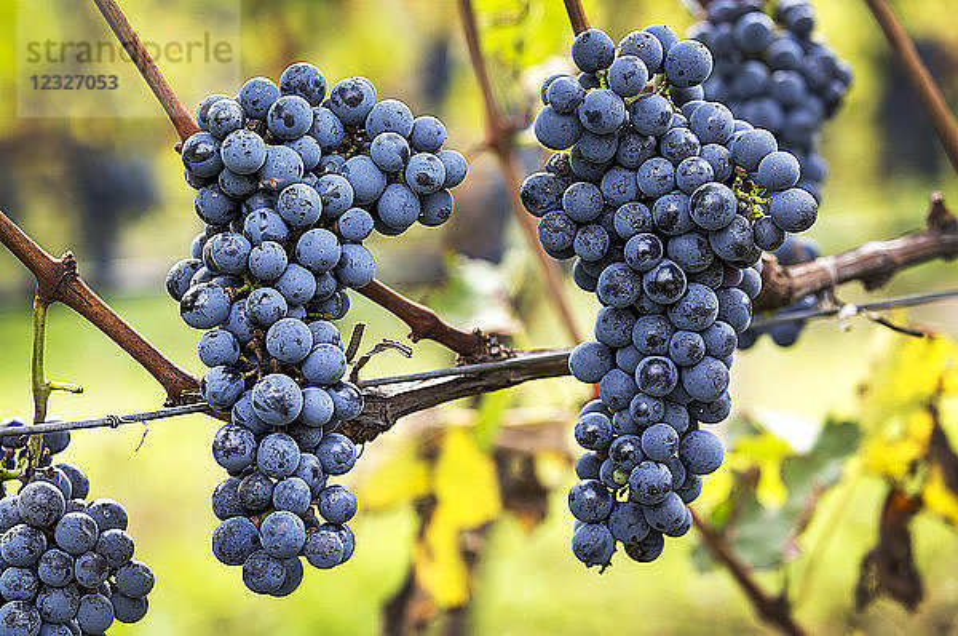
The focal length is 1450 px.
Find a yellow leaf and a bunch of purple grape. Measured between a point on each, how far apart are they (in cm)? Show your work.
Yellow leaf: at (455, 516), depth ≈ 77.6 cm
Bunch of purple grape: at (655, 269), depth ≈ 44.0 cm
Offset in the image plane ≈ 13.8 cm
Depth offset = 77.6 − 44.0 = 33.6 cm
Distance = √(offset in the image plane² + depth offset²) = √(13.8² + 33.6²) = 36.3 cm
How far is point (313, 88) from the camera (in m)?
0.444
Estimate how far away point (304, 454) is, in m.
0.428
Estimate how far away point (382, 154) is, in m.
0.439
